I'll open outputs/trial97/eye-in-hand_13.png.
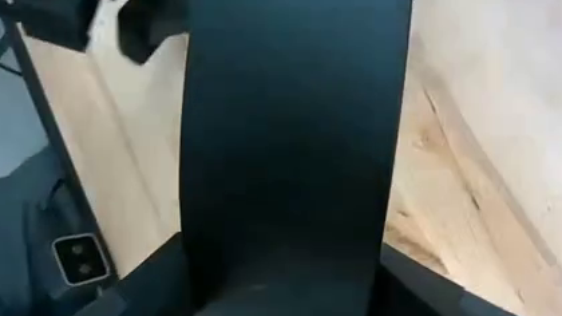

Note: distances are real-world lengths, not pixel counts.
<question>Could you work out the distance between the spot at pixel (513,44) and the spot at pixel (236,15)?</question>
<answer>232 mm</answer>
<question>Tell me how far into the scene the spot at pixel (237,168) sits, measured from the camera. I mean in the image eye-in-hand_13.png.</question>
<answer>77 mm</answer>
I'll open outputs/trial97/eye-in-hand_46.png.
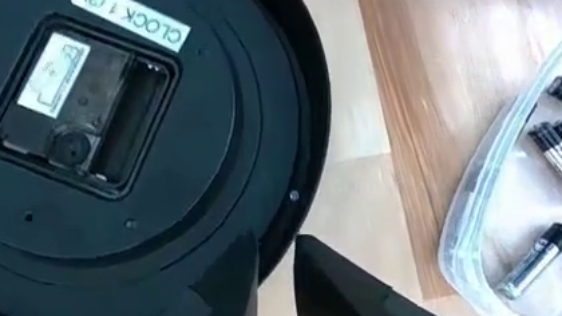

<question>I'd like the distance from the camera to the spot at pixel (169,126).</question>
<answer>177 mm</answer>
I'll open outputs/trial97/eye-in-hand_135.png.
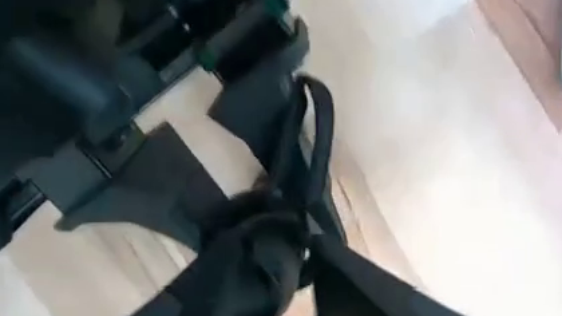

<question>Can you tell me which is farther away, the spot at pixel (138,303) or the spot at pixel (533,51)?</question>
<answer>the spot at pixel (138,303)</answer>
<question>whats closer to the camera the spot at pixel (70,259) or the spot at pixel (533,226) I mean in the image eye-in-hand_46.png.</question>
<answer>the spot at pixel (70,259)</answer>
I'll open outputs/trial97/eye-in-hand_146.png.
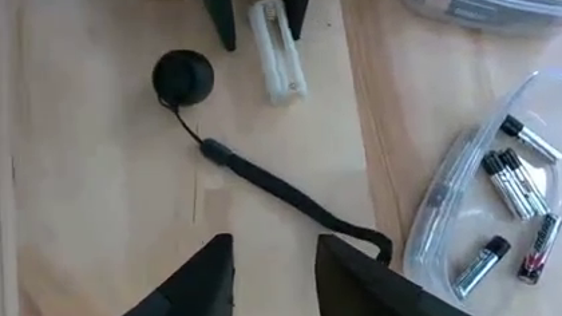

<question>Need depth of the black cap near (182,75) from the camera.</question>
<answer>209 mm</answer>
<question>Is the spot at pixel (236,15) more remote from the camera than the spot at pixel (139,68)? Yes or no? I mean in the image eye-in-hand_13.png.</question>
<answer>no</answer>
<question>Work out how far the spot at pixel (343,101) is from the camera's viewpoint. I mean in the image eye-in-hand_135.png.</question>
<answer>215 mm</answer>
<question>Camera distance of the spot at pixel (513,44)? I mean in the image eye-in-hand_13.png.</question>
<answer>258 mm</answer>
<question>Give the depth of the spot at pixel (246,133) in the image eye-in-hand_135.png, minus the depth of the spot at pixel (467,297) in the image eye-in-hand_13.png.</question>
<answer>71 mm</answer>
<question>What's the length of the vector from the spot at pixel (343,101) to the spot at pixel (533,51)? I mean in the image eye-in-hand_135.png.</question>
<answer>85 mm</answer>
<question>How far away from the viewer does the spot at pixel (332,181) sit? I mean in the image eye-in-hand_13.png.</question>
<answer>75 mm</answer>
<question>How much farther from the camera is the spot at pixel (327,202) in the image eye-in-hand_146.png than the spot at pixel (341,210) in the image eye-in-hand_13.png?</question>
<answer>161 mm</answer>
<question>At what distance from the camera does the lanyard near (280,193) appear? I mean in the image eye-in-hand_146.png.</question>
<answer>229 mm</answer>
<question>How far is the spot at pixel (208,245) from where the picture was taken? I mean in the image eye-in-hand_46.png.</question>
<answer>182 mm</answer>
